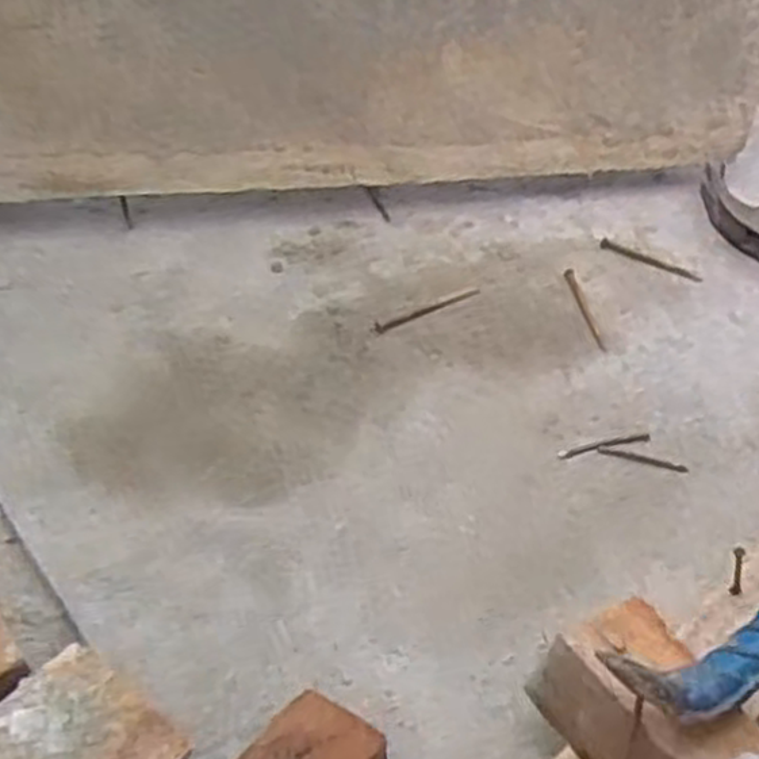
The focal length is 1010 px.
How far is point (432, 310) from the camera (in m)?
0.63
